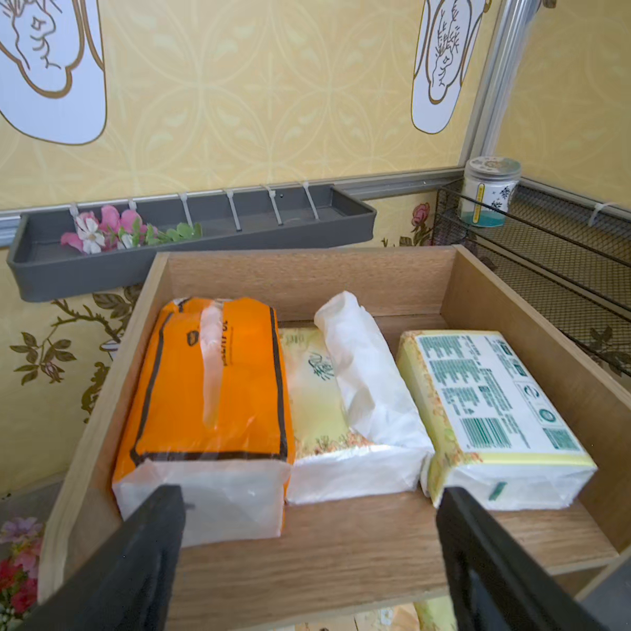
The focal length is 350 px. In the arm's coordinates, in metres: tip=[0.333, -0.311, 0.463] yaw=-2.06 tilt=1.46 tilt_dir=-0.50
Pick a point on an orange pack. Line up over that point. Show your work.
Orange pack: pixel (212, 383)
Where the gripper would land: (294, 606)
Error right in the picture ~ -0.050 m
Error up in the picture ~ 0.101 m
Picture right, in the arm's axes = (cos(yaw), sin(yaw)) = (cos(-2.06), sin(-2.06)) = (-0.470, -0.883)
Picture up, in the arm's axes = (-sin(yaw), cos(yaw)) = (0.883, -0.470)
Move = error right * picture right + error up * picture up = -0.050 * (-0.470, -0.883) + 0.101 * (0.883, -0.470) = (0.113, -0.003) m
Goal = tip + move = (0.333, -0.311) + (0.113, -0.003) = (0.446, -0.314) m
Distance to move = sqrt(0.113**2 + (-0.003)**2) = 0.113 m
Lined up before moving (within 0.02 m)? 0.113 >= 0.02, so no
